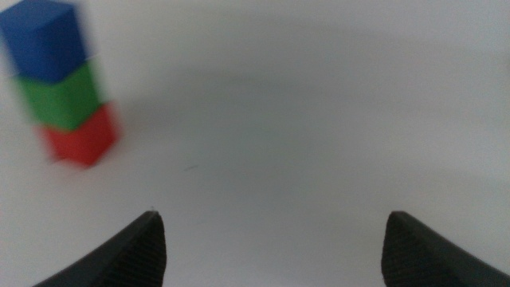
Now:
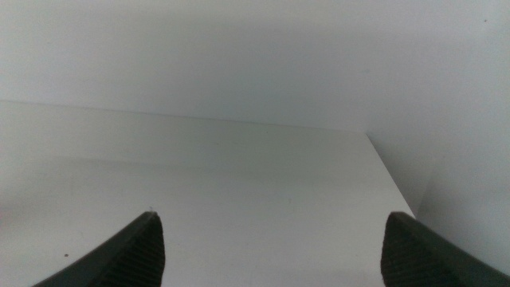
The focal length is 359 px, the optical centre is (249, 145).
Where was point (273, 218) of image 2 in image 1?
[397, 154]
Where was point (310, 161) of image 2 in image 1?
[445, 91]
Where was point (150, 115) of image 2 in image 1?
[269, 21]
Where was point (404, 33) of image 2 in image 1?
out of view
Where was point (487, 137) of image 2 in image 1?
out of view
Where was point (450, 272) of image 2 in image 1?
on the gripper
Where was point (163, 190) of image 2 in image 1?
[283, 111]
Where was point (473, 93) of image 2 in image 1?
out of view
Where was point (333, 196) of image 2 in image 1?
[468, 137]
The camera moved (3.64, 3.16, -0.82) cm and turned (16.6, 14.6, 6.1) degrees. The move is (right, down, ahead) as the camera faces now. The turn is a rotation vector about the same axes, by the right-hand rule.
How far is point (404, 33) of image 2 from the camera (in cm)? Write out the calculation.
Same point in image 1: out of view, so can't triangulate
Depth ≈ 57.7 cm
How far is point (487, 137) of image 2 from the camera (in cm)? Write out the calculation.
Same point in image 1: out of view, so can't triangulate
Depth ≈ 54.1 cm
